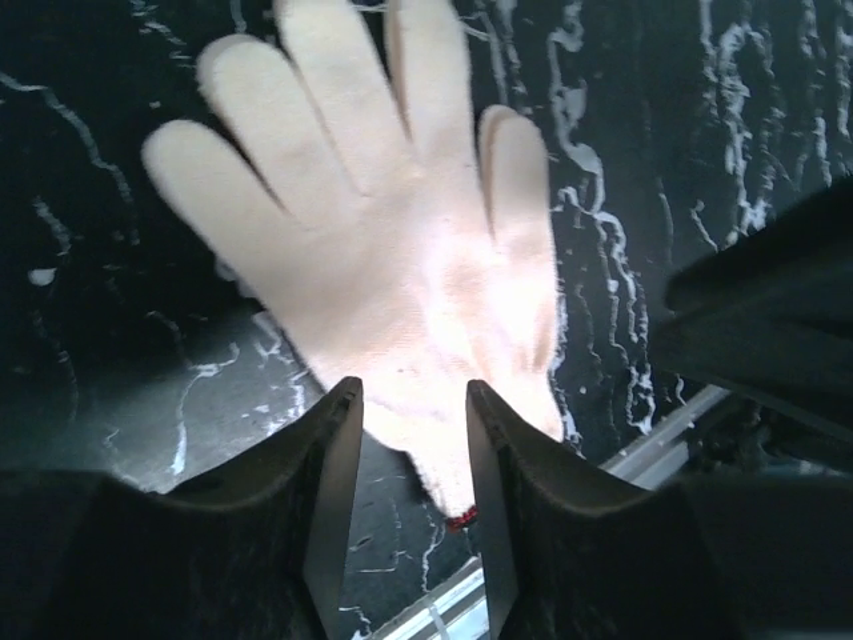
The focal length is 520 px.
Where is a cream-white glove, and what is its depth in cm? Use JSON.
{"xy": [407, 276], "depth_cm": 20.4}
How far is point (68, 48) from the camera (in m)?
0.153
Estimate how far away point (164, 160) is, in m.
0.166
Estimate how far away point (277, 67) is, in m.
0.177
